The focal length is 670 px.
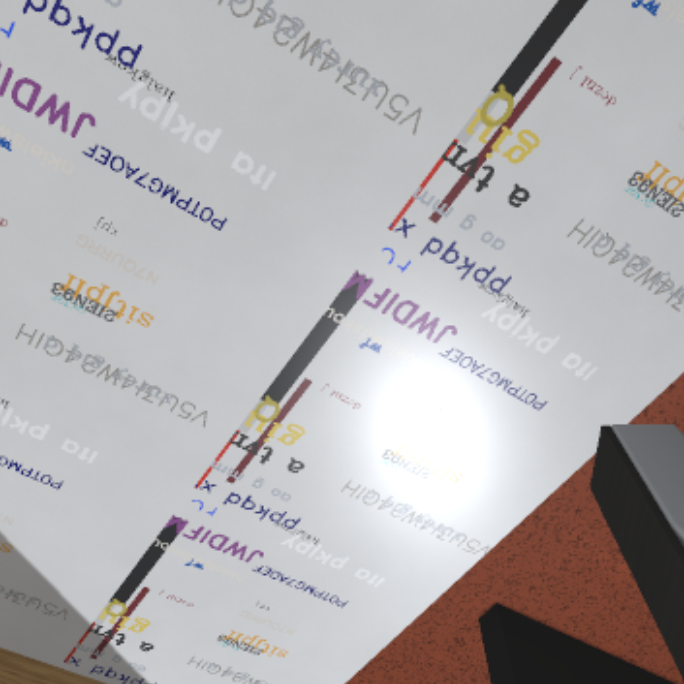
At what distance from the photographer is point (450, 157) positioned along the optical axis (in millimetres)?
241

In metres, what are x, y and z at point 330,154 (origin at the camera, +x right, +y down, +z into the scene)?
(-0.004, -0.069, 0.240)

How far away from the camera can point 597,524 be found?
4.448ft

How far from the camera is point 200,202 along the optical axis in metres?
0.250

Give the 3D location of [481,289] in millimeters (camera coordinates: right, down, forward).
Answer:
(57, -22, 272)

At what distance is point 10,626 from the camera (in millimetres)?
390

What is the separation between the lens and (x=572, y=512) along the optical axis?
1338mm

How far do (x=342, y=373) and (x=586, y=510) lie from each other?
1.185 metres

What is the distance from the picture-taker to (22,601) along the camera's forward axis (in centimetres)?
37.8

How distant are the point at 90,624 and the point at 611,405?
30.2 centimetres

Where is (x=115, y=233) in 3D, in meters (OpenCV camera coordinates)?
(-0.088, -0.042, 0.258)

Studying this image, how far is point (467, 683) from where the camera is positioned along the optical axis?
1.647 meters

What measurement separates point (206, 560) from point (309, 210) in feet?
0.669

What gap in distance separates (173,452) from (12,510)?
0.091 metres

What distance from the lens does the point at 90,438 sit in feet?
1.034

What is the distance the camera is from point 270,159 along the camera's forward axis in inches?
9.49
